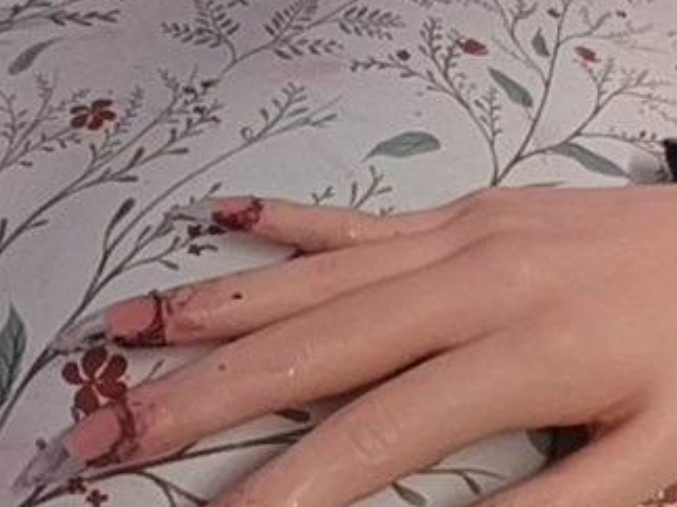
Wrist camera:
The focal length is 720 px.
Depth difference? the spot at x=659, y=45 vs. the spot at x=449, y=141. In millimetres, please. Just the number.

87

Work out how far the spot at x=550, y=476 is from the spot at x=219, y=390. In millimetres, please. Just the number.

67

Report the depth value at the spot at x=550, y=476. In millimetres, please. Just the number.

133

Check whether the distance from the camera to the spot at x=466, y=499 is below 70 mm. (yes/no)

No.

